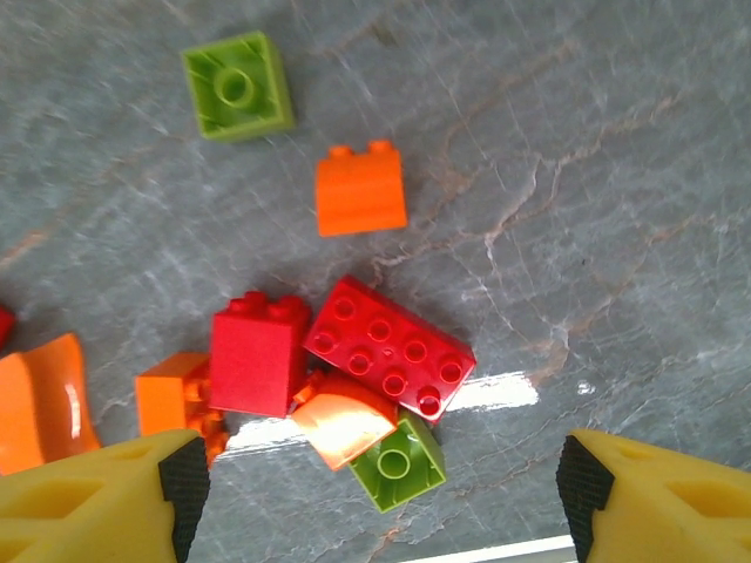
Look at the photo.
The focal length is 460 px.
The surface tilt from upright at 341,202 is 73°.
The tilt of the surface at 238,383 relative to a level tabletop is 3°.
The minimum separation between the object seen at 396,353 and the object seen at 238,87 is 6.1 centimetres.
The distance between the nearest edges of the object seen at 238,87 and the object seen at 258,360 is 6.0 centimetres.
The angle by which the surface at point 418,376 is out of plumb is 88°.
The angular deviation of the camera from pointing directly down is 11°.
